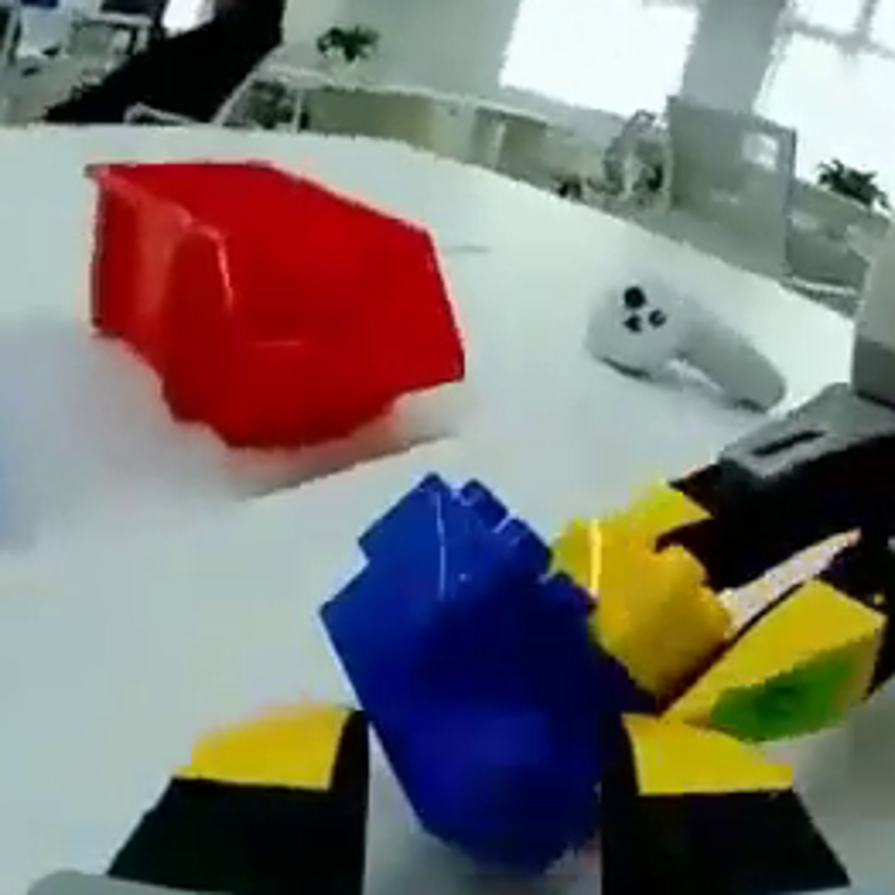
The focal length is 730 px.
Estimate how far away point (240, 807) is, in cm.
7.5
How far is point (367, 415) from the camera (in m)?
0.31
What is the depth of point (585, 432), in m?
0.36
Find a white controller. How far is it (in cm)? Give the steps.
Position in the image: (650, 326)
Opposite edges: (591, 313), (769, 363)
Size in pixels = sqrt((769 - 591)^2 + (363 - 313)^2) = 185 px
Physical size ≈ 11.8 cm
Distance = focal length * physical size / size in pixels = 730 * 11.8 / 185 = 46.6 cm
